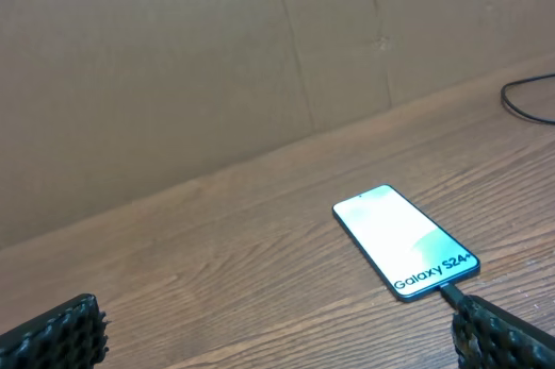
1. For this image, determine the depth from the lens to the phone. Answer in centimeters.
Approx. 30.8 cm.
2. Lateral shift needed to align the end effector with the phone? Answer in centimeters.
13.4 cm to the right.
